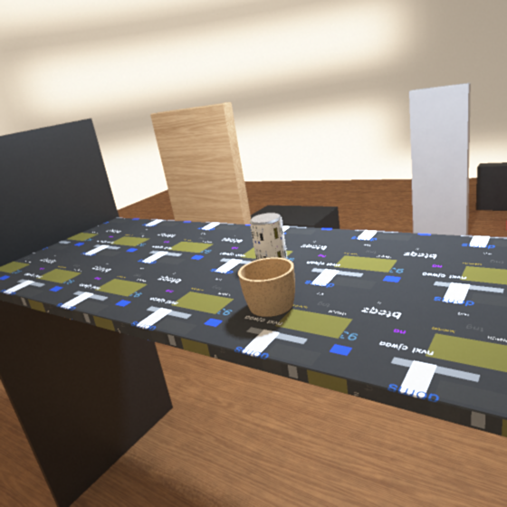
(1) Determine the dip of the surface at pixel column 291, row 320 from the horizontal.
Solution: 0 degrees
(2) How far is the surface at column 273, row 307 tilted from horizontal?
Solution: 78 degrees
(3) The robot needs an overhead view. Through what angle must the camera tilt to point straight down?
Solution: 69 degrees
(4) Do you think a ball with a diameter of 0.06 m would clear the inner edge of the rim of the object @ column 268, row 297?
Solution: Yep
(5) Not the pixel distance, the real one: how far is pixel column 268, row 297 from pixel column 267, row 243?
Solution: 0.24 m
